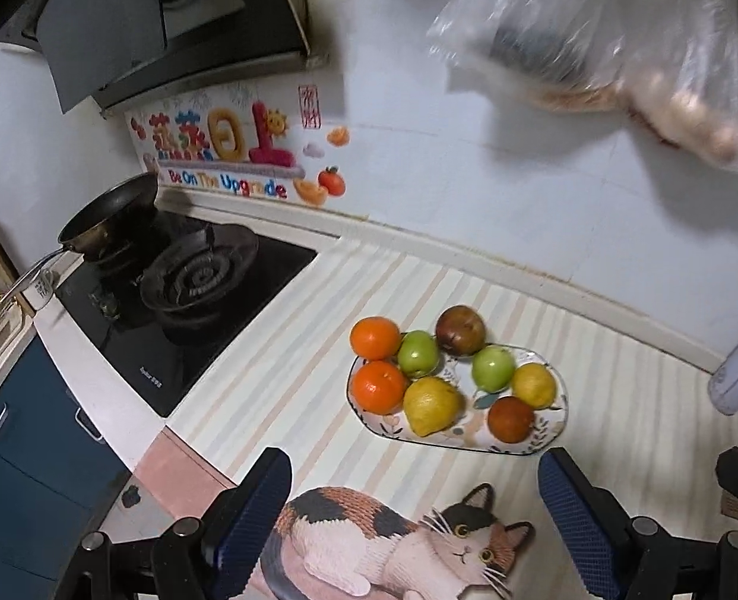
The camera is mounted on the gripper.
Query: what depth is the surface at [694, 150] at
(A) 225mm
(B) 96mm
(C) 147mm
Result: (A) 225mm
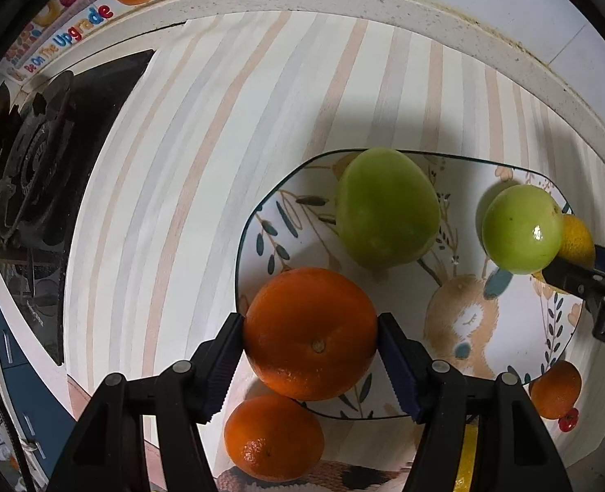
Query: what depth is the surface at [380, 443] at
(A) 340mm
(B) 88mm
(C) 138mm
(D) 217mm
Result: (C) 138mm
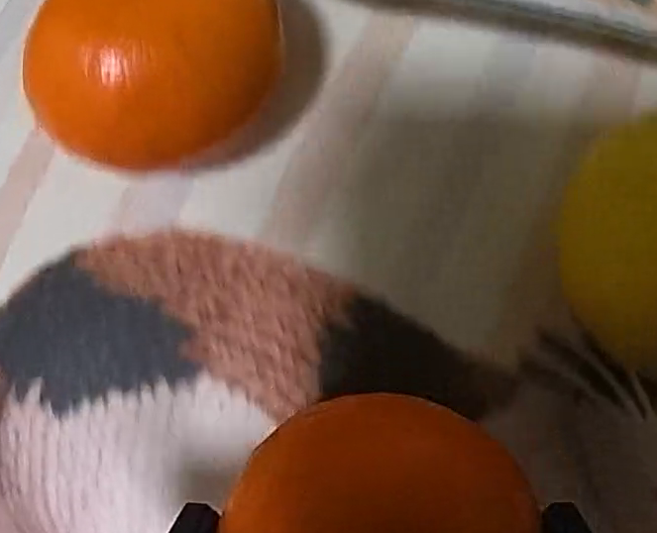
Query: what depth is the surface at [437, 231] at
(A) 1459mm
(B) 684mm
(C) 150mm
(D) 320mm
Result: (C) 150mm
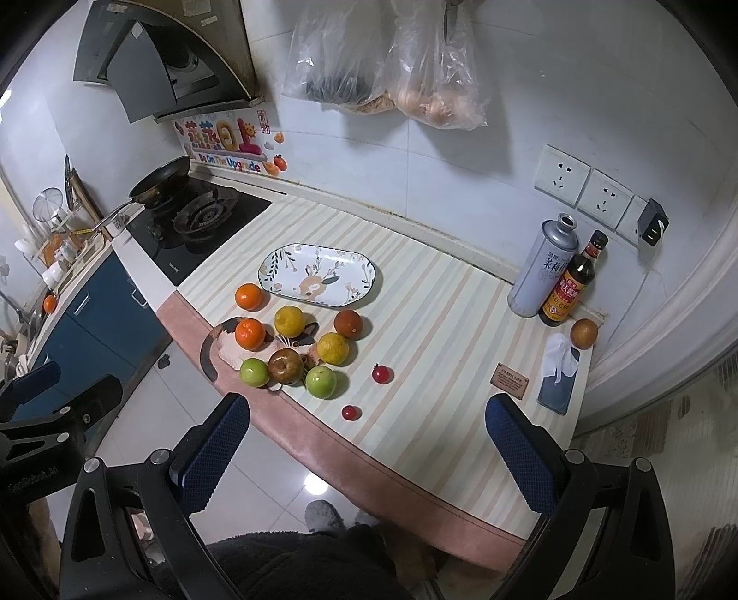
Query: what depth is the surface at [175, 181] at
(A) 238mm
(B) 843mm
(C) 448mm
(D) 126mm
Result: (B) 843mm
